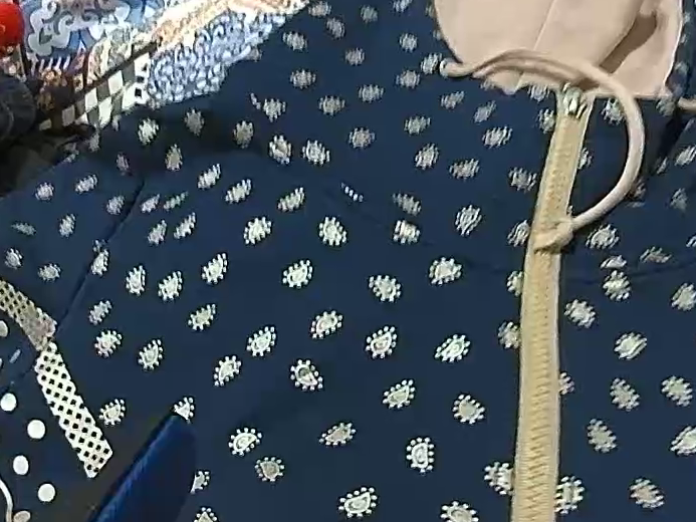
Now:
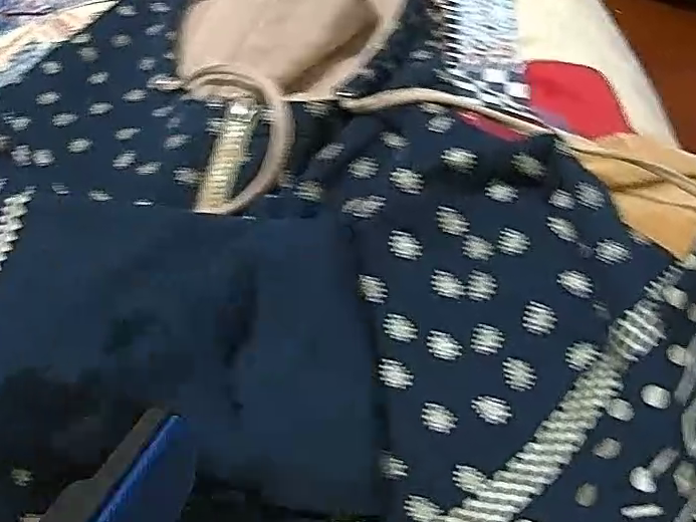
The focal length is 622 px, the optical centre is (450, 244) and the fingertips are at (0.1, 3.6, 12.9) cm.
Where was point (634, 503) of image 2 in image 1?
out of view
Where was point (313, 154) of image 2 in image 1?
[664, 157]
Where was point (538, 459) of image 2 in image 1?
out of view
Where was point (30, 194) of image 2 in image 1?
[300, 198]
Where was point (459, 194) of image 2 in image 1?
out of view
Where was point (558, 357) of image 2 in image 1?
out of view
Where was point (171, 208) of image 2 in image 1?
[510, 217]
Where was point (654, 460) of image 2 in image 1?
out of view
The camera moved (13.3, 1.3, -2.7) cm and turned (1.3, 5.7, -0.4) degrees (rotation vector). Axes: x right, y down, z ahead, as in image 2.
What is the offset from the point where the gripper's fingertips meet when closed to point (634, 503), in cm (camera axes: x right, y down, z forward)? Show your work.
In image 1: out of view, so can't triangulate
Depth by eye: about 19.5 cm
Right of the camera: about 6.4 cm
Down from the camera: about 8.9 cm
Offset = (right, down, depth) - fingertips = (6.4, 8.9, 19.5) - (0.1, 3.6, 12.9) = (6.3, 5.3, 6.6) cm
Between the fingers? no
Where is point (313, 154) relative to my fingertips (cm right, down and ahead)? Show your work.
In image 1: (664, 157)
Lens distortion: small
Without the rotation = (664, 157) rotated by (-1.3, -5.7, 0.4) degrees = (597, 175)
Shift in x = 597 - 313 = 284 px
Pixels from centre = 597 - 450 = 147 px
Depth = (focal length * move right - pixels from centre * move ahead) / shift = (622 * 13.3 - 147 * (-2.7)) / 284 = (8272.6 - (-396.9)) / 284 = 8669.5 / 284 = 30.5 cm
Right of the camera: about -6.9 cm
Down from the camera: about -4.6 cm
Offset = (right, down, depth) - fingertips = (-6.9, -4.6, 30.5) - (0.1, 3.6, 12.9) = (-7.0, -8.2, 17.6) cm
Between the fingers? no
